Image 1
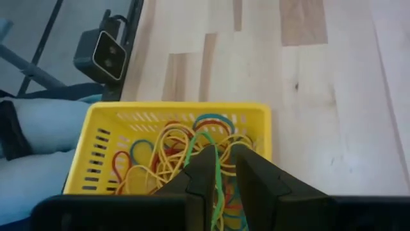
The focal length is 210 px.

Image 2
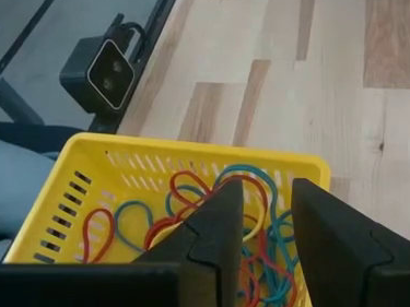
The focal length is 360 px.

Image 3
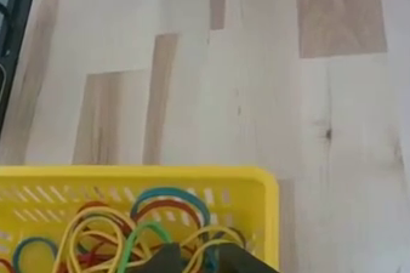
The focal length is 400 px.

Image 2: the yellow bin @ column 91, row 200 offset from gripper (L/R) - Left: 9.9 centimeters
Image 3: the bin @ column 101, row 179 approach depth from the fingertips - 5.8 centimeters
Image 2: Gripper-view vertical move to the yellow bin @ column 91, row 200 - Down
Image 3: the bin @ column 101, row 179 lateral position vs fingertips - Left: 3.6 centimeters
